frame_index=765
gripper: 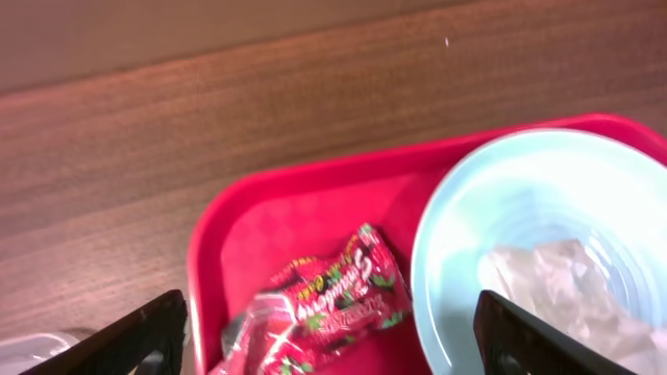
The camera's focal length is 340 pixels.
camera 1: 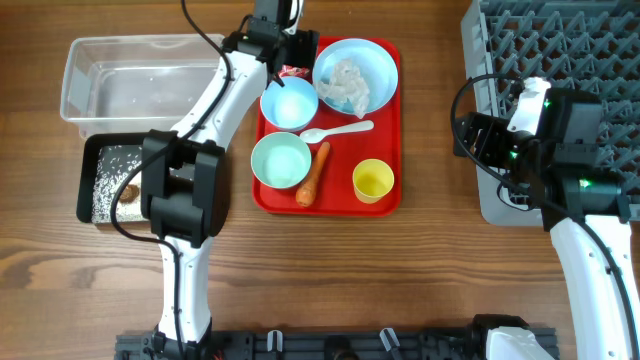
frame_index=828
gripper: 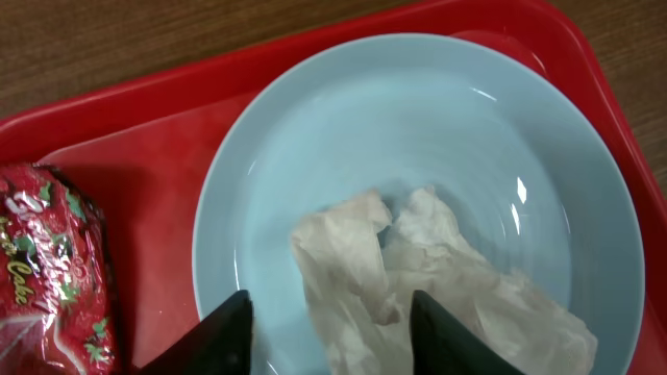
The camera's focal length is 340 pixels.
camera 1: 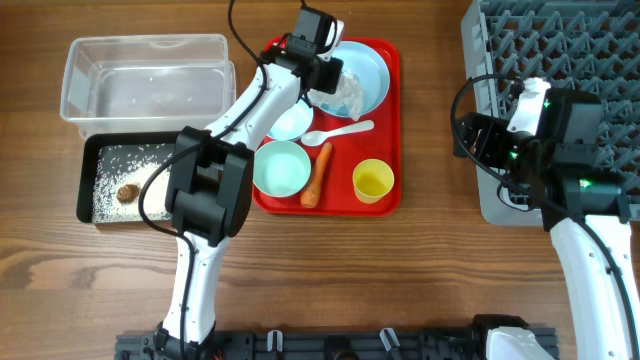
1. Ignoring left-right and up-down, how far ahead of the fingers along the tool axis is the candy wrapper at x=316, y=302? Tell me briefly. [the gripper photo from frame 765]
6.4 cm forward.
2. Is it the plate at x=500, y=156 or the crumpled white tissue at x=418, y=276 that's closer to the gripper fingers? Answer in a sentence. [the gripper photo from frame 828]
That's the crumpled white tissue.
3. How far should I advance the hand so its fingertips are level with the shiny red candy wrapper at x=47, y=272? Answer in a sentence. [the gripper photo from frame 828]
I'd say 3.0 cm.
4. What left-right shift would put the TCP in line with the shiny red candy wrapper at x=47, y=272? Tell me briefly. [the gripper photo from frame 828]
Approximately 10.9 cm to the left.
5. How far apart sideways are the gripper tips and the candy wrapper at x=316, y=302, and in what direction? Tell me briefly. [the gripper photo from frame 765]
Approximately 0.8 cm to the left.
